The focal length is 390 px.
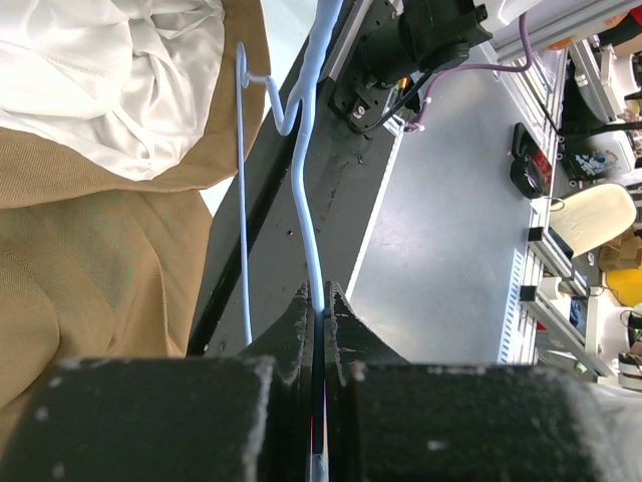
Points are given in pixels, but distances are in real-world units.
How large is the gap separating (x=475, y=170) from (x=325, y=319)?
1.966 feet

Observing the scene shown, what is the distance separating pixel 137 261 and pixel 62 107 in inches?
3.95

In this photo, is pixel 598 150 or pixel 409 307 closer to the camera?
pixel 409 307

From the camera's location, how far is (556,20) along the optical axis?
2.210ft

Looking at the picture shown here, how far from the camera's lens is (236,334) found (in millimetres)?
332

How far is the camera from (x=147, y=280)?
268mm

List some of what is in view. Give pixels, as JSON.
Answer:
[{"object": "pale blue wire hanger", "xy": [299, 181]}]

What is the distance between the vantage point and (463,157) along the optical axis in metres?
0.610

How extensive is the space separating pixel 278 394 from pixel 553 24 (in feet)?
2.796

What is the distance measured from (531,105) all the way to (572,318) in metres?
0.463

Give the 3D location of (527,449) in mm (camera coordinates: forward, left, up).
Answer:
(30, -16, -16)

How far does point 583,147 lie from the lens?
11.007ft

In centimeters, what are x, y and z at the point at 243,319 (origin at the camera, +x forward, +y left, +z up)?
(33.8, 7.0, -6.5)

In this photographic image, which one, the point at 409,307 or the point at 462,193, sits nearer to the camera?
the point at 409,307

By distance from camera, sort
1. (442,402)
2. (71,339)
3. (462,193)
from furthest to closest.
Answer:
(462,193), (71,339), (442,402)

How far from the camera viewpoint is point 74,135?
0.225 metres

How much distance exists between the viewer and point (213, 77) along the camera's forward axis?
0.311 metres

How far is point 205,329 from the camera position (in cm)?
31.8
